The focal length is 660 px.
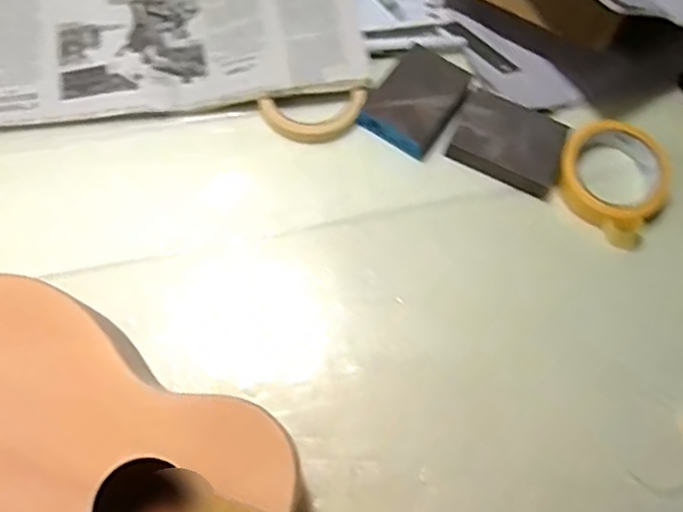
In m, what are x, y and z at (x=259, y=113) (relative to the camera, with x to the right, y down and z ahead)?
(-0.077, -0.133, 0.619)

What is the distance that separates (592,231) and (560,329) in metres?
0.098

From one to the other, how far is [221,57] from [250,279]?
221mm

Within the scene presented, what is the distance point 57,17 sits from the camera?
24.82 inches

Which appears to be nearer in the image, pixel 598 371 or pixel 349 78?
pixel 598 371

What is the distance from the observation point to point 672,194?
2.000 feet

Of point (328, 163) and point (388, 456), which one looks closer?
point (388, 456)

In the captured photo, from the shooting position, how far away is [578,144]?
604mm

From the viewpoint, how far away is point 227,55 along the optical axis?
634mm

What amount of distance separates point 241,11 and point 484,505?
0.500m

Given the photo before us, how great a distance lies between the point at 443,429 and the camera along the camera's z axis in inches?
20.98

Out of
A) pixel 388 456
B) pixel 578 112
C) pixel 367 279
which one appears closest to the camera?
pixel 388 456

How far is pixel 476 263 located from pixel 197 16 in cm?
36.6

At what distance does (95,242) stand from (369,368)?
27.2 cm

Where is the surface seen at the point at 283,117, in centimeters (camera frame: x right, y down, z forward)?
(-5.4, -13.0, 62.0)

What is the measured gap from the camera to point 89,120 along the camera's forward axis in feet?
2.021

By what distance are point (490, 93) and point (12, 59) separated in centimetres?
45.2

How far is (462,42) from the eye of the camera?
2.167ft

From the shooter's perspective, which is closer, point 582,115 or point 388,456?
point 388,456

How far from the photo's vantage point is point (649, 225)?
600 millimetres

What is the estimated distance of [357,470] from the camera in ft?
1.696

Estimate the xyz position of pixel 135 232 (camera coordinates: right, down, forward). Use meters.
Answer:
(-0.187, -0.021, 0.601)

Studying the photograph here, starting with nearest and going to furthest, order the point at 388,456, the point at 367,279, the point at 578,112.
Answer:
the point at 388,456 < the point at 367,279 < the point at 578,112
